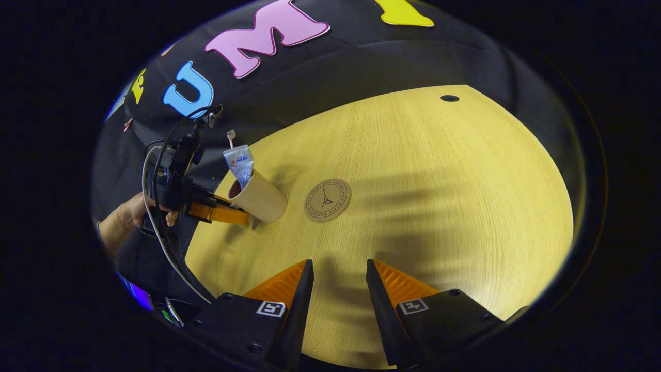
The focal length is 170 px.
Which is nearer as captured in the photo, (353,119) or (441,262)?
(441,262)

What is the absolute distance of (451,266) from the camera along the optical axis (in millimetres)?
131

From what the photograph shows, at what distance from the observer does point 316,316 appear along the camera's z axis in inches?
6.44

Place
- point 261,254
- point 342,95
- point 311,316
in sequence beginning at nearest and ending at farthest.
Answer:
point 311,316 < point 261,254 < point 342,95

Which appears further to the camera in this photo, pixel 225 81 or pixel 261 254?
pixel 225 81

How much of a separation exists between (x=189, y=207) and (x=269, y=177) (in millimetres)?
262

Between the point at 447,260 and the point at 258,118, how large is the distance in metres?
0.762

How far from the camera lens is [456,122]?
241mm

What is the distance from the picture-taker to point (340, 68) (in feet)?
1.249

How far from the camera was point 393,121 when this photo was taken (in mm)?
340

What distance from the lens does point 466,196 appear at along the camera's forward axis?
0.167 metres

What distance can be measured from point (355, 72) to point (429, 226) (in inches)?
20.12

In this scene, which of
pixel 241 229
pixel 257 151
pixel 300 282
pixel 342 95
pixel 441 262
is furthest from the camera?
pixel 257 151

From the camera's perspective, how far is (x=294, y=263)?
9.38 inches

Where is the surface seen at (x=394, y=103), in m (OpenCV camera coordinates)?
(0.179, -0.281, 0.388)

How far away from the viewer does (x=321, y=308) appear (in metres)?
0.170

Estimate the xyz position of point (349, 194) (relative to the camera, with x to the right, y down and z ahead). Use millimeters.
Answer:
(30, 6, 271)

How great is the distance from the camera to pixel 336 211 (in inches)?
10.36

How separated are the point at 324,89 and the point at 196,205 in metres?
0.526

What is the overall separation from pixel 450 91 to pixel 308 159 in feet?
1.607

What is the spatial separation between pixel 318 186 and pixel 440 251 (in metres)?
0.245

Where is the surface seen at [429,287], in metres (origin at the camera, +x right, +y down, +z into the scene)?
(0.069, 0.076, 0.083)

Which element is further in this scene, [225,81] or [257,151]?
[257,151]
